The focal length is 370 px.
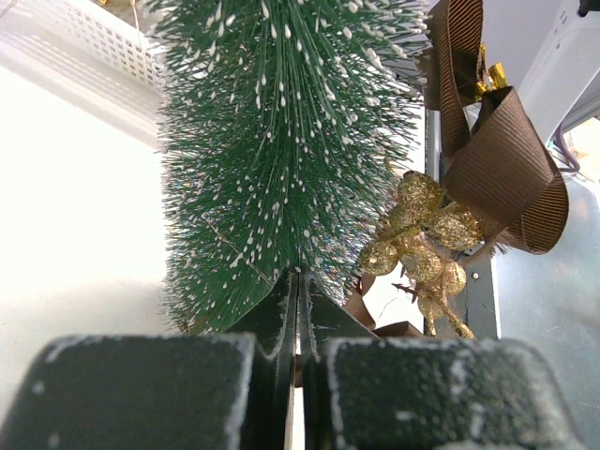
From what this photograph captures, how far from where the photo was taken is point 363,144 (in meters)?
0.136

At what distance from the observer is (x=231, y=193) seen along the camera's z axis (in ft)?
0.504

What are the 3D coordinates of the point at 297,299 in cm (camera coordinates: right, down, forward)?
(-0.1, 2.2, 10.8)

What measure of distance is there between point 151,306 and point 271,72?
29.4 cm

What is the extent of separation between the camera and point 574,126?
2.374 feet

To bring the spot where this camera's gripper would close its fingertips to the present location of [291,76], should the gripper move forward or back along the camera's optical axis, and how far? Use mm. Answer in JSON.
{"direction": "back", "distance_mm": 29}

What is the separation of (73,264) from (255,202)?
10.66 inches

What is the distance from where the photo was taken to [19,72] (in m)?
0.387

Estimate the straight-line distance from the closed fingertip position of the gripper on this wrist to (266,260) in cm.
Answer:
1.7

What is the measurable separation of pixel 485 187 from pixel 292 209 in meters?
0.116

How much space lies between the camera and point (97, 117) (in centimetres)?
40.6

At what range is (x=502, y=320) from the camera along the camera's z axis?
0.562m

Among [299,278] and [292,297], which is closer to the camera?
[292,297]

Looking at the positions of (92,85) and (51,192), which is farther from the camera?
(92,85)

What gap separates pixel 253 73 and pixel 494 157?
135 millimetres

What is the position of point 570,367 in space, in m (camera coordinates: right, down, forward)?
(0.439, 0.235, 0.585)

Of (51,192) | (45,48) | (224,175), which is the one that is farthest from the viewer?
(45,48)

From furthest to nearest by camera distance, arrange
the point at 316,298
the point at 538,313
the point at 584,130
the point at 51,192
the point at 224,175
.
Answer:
the point at 584,130
the point at 538,313
the point at 51,192
the point at 224,175
the point at 316,298

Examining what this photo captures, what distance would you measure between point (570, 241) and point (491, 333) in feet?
1.221

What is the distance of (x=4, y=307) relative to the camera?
0.300m

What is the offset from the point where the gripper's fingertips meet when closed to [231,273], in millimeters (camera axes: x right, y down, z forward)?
(-31, 5, 19)

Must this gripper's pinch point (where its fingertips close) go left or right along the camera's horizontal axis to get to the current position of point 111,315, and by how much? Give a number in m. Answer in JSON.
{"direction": "left", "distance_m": 0.172}

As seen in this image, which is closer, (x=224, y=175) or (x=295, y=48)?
(x=295, y=48)

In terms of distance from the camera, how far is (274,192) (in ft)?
0.478

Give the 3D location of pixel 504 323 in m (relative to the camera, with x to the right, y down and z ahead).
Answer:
(0.316, 0.155, 0.561)

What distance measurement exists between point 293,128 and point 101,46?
1.267 ft

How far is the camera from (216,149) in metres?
0.147
